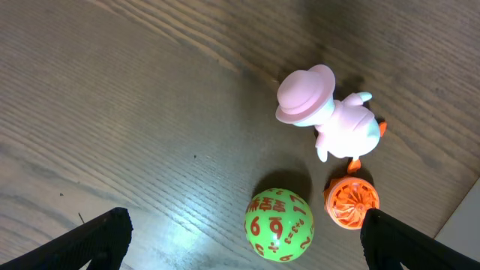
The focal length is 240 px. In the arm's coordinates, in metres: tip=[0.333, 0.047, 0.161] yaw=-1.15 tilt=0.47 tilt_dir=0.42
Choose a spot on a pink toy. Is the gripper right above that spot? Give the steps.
Pink toy: pixel (350, 131)
Where the gripper would land: (239, 168)
Gap right in the picture ≈ 0.101 m
Gap up in the picture ≈ 0.040 m
Picture right, in the arm's axes = (cos(yaw), sin(yaw)) = (cos(-1.15), sin(-1.15)) = (0.408, -0.913)
Picture up, in the arm's axes = (-sin(yaw), cos(yaw)) = (0.913, 0.408)
Move = gap right · picture right + gap up · picture up = 0.101 · (0.408, -0.913) + 0.040 · (0.913, 0.408) = (0.078, -0.076) m
Goal = tip + move = (0.333, 0.047) + (0.078, -0.076) = (0.411, -0.029) m
Distance to move = √(0.078² + (-0.076)²) = 0.109 m
Lined up (within 0.02 m)? 0.109 ≥ 0.02, so no
